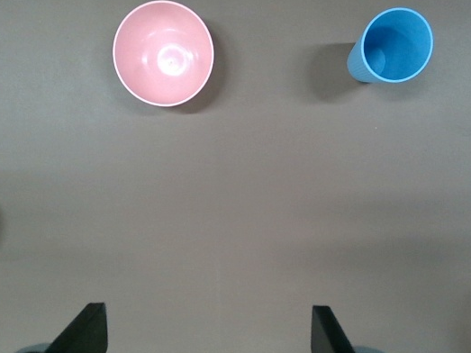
Before approaching the bowl near 162,44, the arm must first move nine centimetres left and twenty-two centimetres up.
The range from the camera to the bowl near 162,44 is fifty centimetres.
